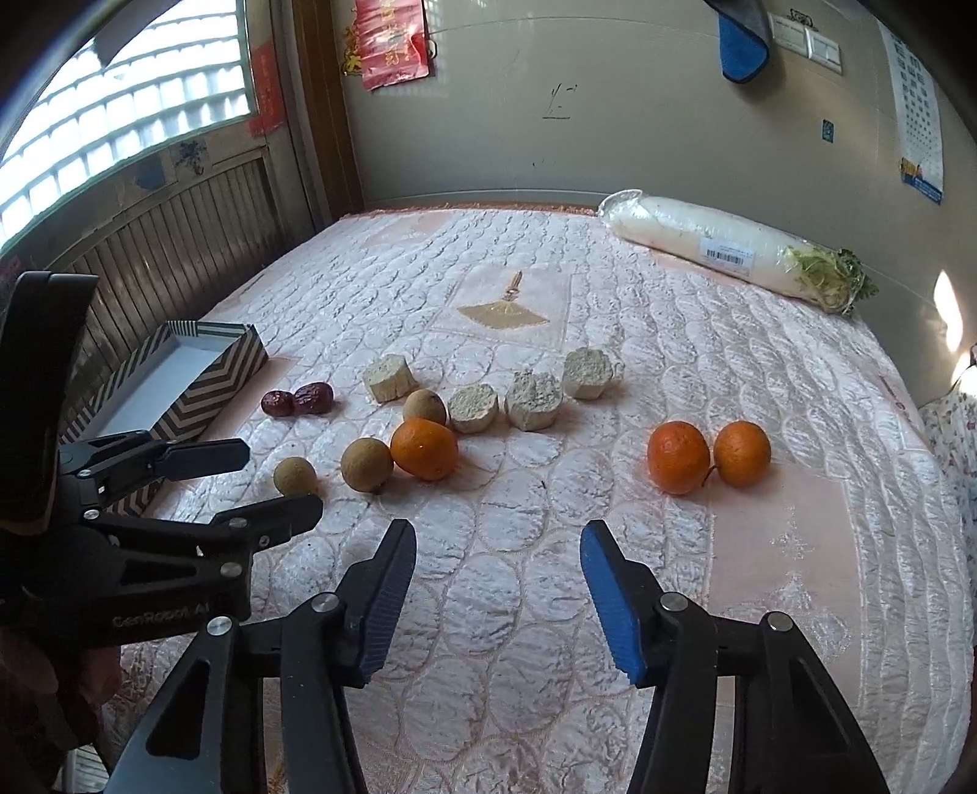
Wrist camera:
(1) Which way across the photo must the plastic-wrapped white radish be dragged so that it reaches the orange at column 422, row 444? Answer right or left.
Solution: left
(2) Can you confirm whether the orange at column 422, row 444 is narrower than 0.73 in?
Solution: no
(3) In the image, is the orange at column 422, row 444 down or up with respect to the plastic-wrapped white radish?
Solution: down
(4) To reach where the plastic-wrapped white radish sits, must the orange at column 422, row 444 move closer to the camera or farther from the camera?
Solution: farther
